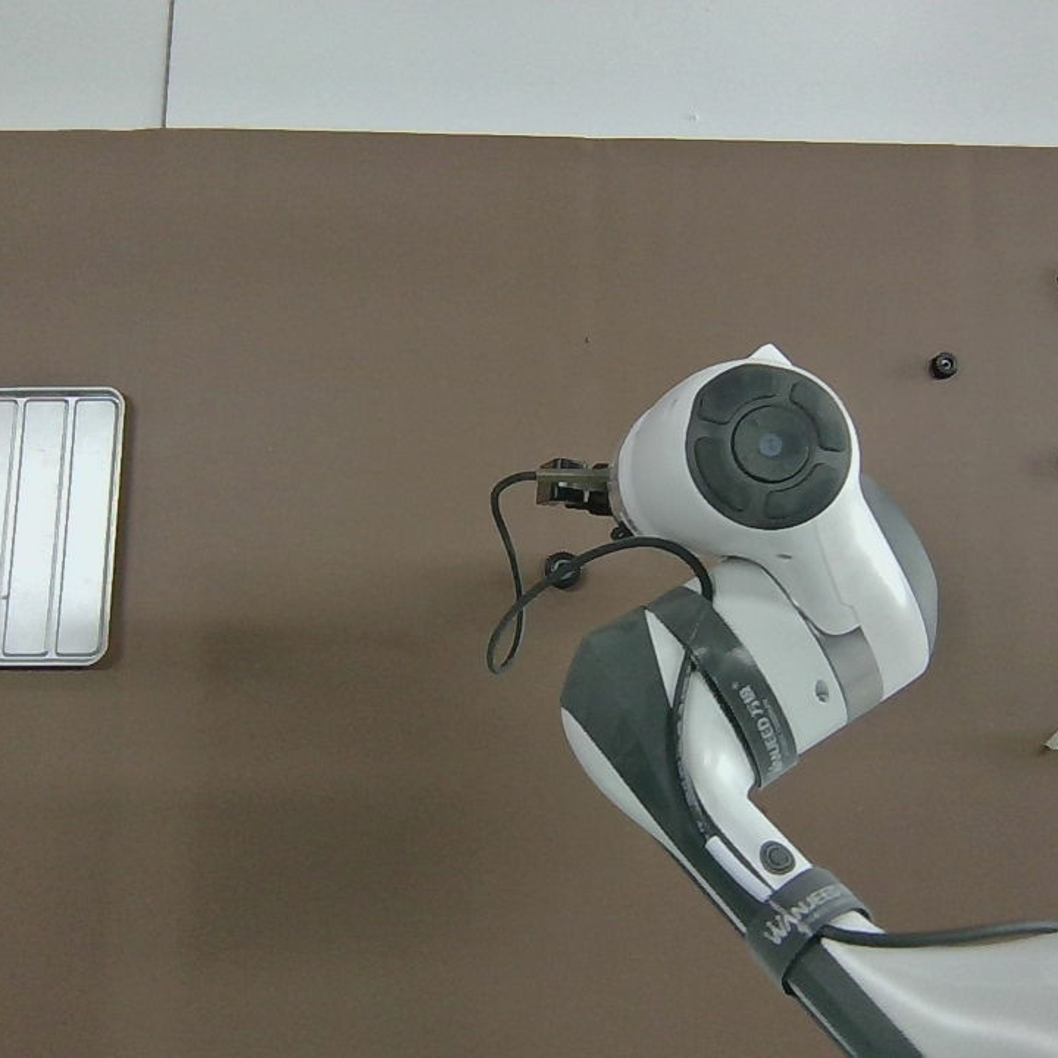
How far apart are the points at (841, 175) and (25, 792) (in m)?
0.893
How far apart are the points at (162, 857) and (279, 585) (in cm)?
24.2
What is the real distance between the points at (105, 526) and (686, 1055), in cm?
66.0
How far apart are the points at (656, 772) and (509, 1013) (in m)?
0.500
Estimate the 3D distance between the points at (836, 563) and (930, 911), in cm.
54.6
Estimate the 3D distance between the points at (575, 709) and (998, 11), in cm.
86.0
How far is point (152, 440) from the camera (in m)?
0.884
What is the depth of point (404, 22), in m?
0.950
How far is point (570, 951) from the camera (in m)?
0.831
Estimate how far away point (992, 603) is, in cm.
87.9
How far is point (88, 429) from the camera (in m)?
0.886
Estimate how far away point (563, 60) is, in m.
0.944
